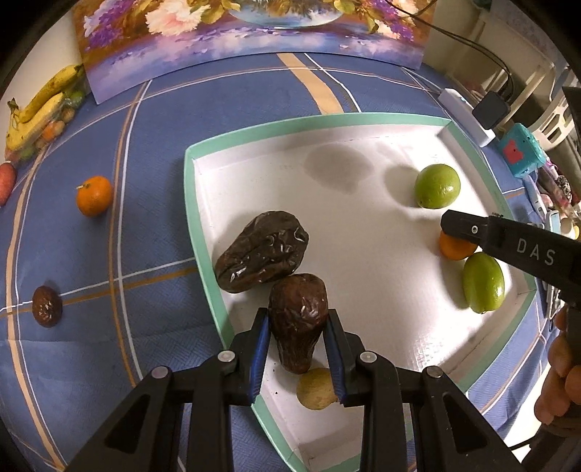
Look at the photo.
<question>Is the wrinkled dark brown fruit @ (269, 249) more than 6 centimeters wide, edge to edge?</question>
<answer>No</answer>
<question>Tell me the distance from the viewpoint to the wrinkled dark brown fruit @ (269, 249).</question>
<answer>Looks like 4.4 inches.</answer>
